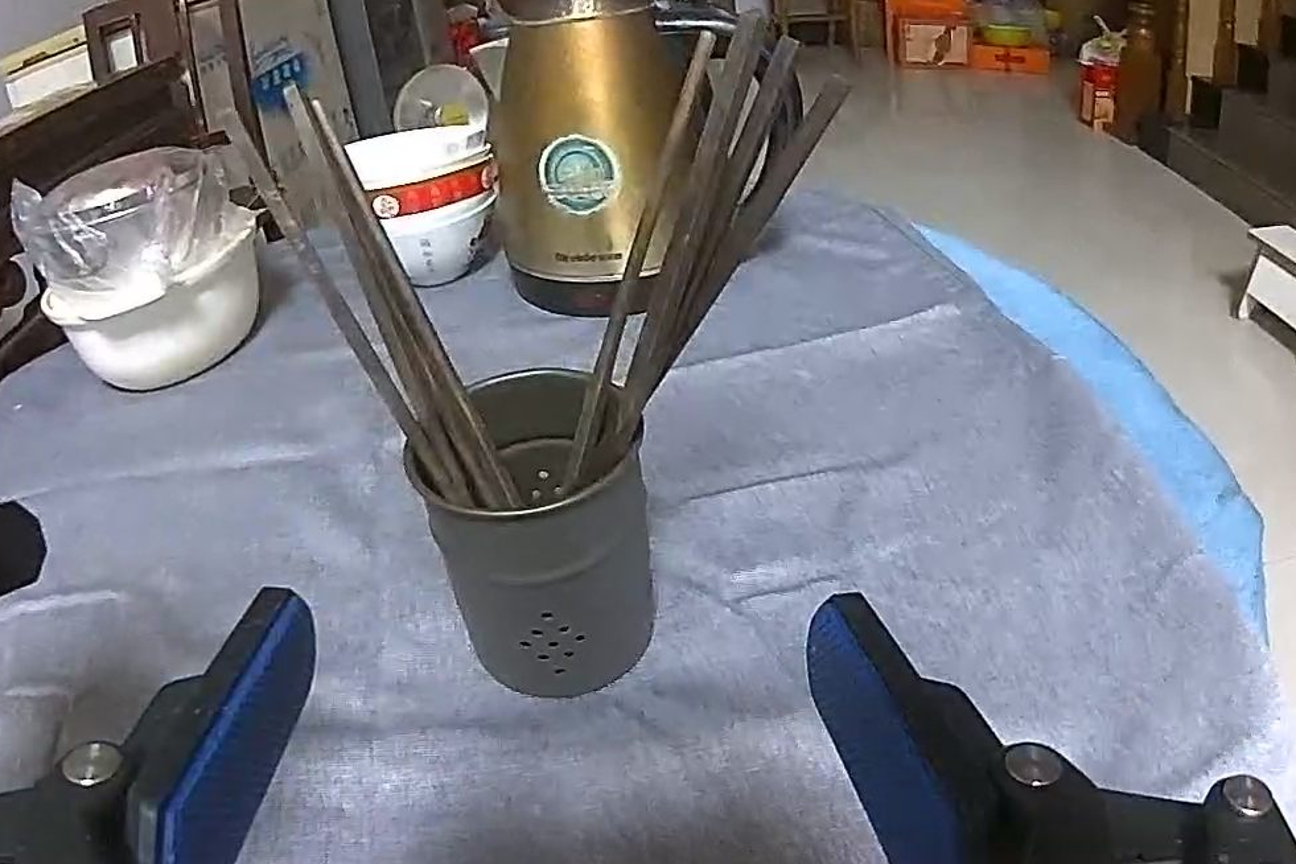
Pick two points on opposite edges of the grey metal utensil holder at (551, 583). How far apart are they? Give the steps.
Physical span ≈ 12.2 cm
Edges: (495, 378), (610, 682)
Apparent span = √((610 - 495)² + (682 - 378)²) = 325 px
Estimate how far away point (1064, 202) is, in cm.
202.4
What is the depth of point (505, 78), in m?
0.515
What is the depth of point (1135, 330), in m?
1.429
